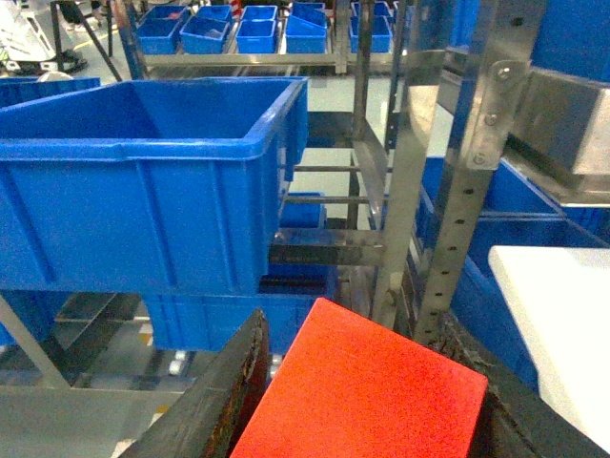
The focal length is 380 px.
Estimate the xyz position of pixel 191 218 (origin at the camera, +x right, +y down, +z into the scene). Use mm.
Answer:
(-113, -17, 349)

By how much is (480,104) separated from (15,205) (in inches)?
19.44

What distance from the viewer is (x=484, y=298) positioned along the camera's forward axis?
2.298 ft

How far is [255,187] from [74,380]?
0.733 meters

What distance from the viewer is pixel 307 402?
0.221 ft

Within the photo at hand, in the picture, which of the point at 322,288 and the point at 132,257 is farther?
the point at 322,288

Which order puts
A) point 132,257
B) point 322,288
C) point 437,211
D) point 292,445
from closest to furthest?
point 292,445 → point 132,257 → point 437,211 → point 322,288

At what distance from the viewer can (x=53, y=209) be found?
350 mm

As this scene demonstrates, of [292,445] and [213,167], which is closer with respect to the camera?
[292,445]

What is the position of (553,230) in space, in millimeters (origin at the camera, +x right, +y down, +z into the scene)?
(594, -17, 944)

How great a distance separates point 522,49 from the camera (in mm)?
406

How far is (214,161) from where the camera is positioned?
0.318 metres

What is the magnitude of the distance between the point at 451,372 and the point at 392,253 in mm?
483

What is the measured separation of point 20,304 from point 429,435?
84.5 centimetres

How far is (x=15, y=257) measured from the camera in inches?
15.06

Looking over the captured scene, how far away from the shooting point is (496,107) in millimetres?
444

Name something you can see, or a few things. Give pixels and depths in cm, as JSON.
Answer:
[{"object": "magnetic block", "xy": [367, 391], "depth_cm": 6.8}]

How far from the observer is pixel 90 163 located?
0.320 m
